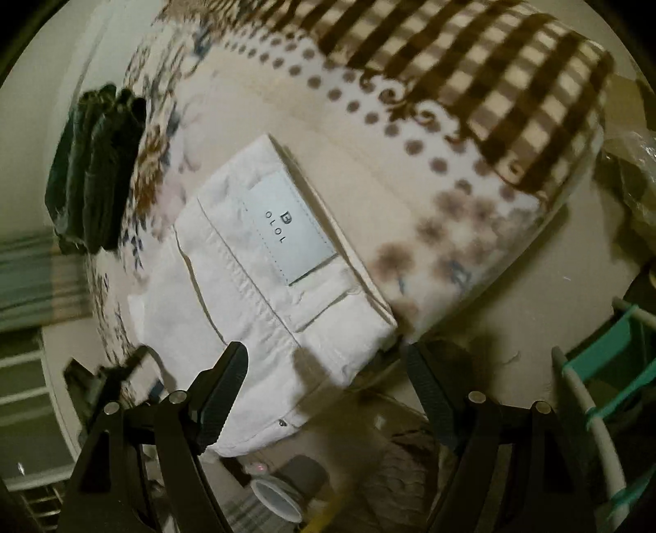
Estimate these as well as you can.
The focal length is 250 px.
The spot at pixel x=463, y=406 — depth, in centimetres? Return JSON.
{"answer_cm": 6.4}
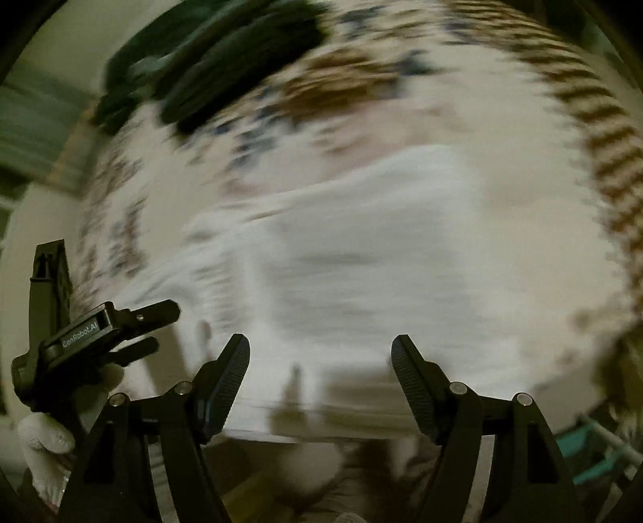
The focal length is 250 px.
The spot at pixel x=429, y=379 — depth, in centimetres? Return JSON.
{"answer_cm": 7.7}
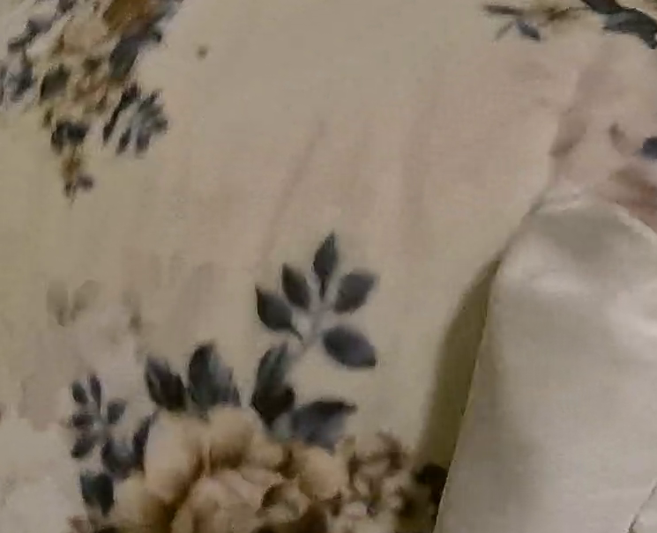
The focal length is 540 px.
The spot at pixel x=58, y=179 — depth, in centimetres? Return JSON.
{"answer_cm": 24.4}
